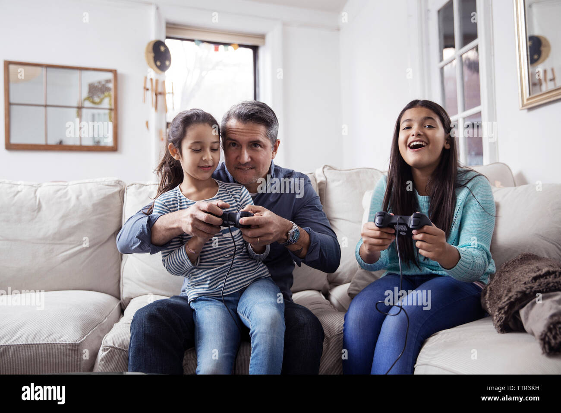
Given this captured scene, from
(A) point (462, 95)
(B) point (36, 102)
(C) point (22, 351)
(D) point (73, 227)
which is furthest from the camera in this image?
(B) point (36, 102)

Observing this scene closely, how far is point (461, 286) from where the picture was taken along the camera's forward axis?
3.78 feet

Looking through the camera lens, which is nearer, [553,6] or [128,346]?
[128,346]

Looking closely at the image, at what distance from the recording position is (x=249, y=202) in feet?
4.31

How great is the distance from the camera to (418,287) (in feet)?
3.92

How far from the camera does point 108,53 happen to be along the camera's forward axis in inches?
137

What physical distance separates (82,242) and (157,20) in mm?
2712

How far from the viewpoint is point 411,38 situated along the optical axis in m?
2.87

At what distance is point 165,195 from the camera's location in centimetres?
129

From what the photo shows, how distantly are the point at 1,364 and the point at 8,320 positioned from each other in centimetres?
15

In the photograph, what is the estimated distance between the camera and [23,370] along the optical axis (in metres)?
1.09

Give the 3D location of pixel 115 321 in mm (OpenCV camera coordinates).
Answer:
(-599, 418, 1420)

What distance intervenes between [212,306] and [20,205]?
1033 mm

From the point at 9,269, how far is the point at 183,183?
32.5 inches

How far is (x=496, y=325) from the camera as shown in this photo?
3.25 ft

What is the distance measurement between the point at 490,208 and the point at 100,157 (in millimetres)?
3178

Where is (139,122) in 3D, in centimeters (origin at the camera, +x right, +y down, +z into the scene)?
(-128, -77, 356)

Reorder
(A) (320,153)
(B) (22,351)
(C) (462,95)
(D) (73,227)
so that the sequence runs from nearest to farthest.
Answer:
1. (B) (22,351)
2. (D) (73,227)
3. (C) (462,95)
4. (A) (320,153)

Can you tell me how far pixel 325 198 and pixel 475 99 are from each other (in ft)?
4.06

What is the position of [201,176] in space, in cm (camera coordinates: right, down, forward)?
(-25, -10, 124)

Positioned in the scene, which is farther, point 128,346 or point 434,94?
point 434,94

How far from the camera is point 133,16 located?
3533 millimetres

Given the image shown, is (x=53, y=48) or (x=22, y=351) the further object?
(x=53, y=48)
